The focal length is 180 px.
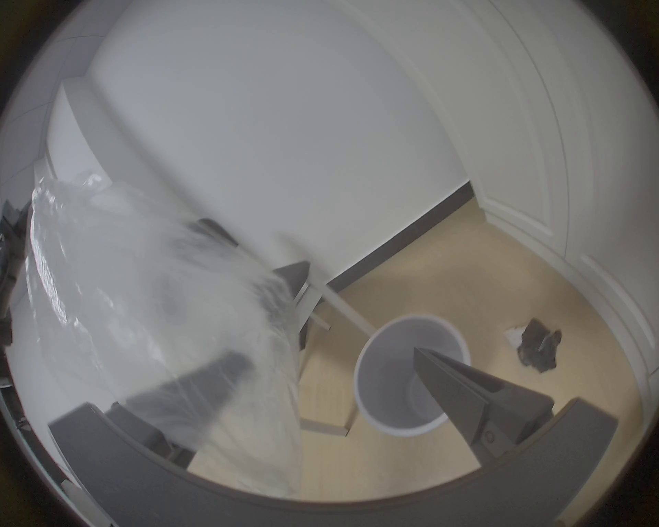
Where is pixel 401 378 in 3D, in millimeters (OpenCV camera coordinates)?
(195, 309, 412)

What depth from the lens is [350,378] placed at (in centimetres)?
59.5

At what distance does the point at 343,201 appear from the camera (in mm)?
778

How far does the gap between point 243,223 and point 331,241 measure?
0.46 metres

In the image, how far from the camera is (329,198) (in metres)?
0.77

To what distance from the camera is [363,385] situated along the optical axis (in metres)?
0.33

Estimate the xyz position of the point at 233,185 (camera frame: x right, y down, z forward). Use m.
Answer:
(-0.453, -0.373, 0.730)

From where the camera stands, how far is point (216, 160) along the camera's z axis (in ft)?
2.17

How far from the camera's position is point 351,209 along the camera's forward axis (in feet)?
2.62

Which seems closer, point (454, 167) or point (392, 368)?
point (392, 368)

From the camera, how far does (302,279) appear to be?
395mm

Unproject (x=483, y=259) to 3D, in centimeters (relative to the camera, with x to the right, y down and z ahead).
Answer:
(55.5, -1.9, 51.7)

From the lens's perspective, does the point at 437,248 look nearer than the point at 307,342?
Yes

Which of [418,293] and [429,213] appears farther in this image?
[429,213]

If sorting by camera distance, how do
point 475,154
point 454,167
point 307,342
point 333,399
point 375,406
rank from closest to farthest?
point 375,406, point 475,154, point 333,399, point 454,167, point 307,342

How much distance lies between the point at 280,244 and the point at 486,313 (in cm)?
90.4

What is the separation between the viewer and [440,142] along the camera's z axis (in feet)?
1.99

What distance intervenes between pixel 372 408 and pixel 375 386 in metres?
0.07

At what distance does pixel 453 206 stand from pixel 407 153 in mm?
358

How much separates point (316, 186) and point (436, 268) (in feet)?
2.02

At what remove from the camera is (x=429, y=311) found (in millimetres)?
562

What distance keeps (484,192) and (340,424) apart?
3.079 ft

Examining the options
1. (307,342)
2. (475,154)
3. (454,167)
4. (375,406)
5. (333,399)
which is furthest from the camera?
(307,342)
